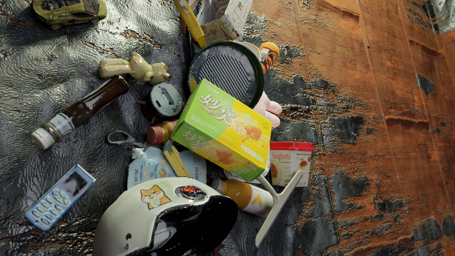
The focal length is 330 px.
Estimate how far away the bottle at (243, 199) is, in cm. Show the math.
Edges: (211, 183), (272, 207)
Physical size ≈ 16.3 cm
Size in the image = √((272 − 211)² + (207 − 183)²) = 66 px
Distance = focal length × physical size / size in the image = 330 × 16.3 / 66 = 81.5 cm
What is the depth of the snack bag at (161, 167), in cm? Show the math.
Edges: (128, 169), (206, 163)
Physical size ≈ 17.3 cm
Size in the image = √((206 − 128)² + (169 − 163)²) = 78 px
Distance = focal length × physical size / size in the image = 330 × 17.3 / 78 = 73.2 cm
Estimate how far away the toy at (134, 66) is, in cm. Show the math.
Edges: (99, 64), (170, 74)
Physical size ≈ 16.0 cm
Size in the image = √((170 − 99)² + (74 − 64)²) = 72 px
Distance = focal length × physical size / size in the image = 330 × 16.0 / 72 = 73.3 cm
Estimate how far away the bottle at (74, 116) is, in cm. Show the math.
Edges: (35, 142), (125, 81)
Physical size ≈ 20.8 cm
Size in the image = √((125 − 35)² + (142 − 81)²) = 109 px
Distance = focal length × physical size / size in the image = 330 × 20.8 / 109 = 63.0 cm
